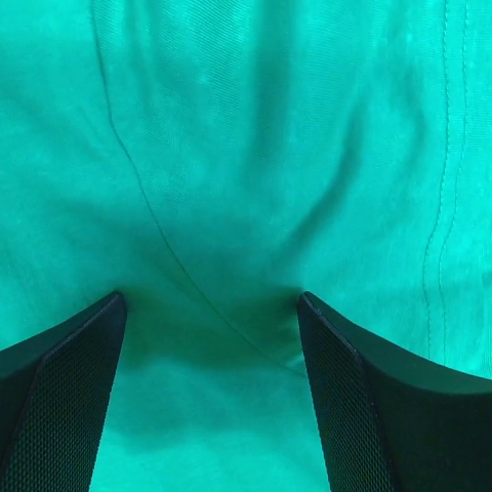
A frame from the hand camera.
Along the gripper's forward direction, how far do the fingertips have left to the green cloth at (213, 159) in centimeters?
About 2.9 cm.
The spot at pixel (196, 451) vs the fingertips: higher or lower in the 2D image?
Lower.
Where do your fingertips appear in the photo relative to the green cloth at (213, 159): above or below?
Below.
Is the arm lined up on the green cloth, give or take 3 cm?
No.
